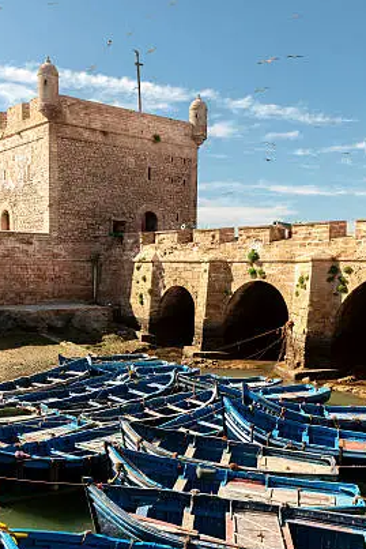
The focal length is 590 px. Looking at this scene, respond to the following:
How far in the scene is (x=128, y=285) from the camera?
2637 centimetres

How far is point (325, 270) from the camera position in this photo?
1879 cm

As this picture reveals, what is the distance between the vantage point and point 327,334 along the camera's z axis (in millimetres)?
18954

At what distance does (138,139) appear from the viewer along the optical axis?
97.6 feet

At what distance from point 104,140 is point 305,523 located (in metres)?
23.4

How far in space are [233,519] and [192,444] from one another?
9.38ft

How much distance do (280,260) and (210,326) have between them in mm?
3837

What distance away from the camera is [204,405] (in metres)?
12.4

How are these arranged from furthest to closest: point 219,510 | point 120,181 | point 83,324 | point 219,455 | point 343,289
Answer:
point 120,181 > point 83,324 > point 343,289 > point 219,455 > point 219,510

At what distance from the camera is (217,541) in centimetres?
670

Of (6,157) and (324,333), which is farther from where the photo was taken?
(6,157)

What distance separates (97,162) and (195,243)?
294 inches

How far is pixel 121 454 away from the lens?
30.1ft

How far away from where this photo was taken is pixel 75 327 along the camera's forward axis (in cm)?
2429

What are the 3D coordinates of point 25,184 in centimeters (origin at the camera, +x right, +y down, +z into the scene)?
(-741, -418, 2812)

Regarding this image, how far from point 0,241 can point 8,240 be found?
363mm

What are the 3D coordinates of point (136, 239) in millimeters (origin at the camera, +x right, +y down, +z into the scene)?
(-2050, -1537, 26405)

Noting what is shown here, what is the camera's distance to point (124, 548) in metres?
6.44

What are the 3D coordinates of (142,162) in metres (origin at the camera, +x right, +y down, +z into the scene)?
(-2.04, -5.49, 30.07)

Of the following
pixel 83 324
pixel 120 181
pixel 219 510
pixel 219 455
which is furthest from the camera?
pixel 120 181

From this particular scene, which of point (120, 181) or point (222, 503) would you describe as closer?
point (222, 503)

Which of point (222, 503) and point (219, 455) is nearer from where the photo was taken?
point (222, 503)

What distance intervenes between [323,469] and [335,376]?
30.5 ft
